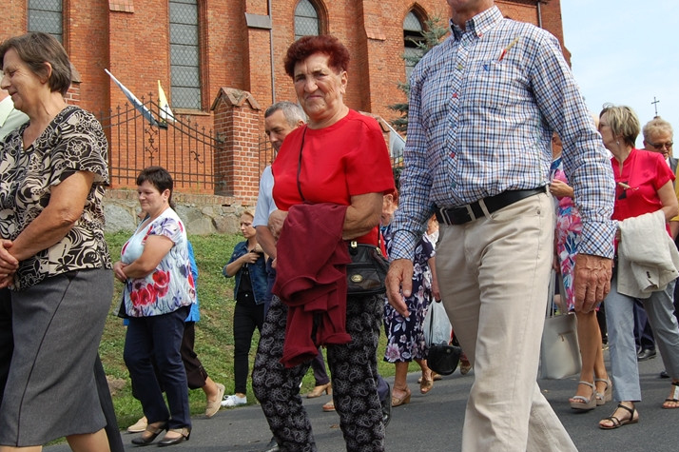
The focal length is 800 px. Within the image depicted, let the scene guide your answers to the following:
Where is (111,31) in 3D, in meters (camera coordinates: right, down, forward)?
(-7.47, -6.38, 26.41)

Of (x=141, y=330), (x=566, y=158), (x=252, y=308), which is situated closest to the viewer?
(x=566, y=158)

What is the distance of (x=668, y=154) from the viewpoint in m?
8.08

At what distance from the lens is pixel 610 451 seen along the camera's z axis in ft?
15.4

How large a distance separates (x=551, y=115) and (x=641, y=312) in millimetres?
6953

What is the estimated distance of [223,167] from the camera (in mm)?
18033

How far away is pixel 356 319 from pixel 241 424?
3.50 meters

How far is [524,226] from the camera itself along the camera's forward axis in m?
3.03

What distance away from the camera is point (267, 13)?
29.1 metres

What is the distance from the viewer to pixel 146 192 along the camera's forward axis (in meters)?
6.26

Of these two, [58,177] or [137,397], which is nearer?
[58,177]

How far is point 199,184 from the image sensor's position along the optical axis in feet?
60.9

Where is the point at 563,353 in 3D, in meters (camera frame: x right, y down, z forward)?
(1.16, 0.66, 4.09)

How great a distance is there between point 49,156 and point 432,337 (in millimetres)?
4800

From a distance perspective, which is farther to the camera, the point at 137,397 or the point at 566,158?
the point at 137,397

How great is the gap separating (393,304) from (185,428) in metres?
3.40

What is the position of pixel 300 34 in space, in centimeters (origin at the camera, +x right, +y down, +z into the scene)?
(-146, -726, 3016)

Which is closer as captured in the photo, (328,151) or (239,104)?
(328,151)

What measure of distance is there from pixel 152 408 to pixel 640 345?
603 cm

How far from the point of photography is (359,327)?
3.69m

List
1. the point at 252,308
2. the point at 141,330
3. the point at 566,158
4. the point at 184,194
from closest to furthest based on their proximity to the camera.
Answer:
1. the point at 566,158
2. the point at 141,330
3. the point at 252,308
4. the point at 184,194

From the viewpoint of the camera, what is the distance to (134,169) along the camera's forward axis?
17694mm

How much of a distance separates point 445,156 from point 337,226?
61cm
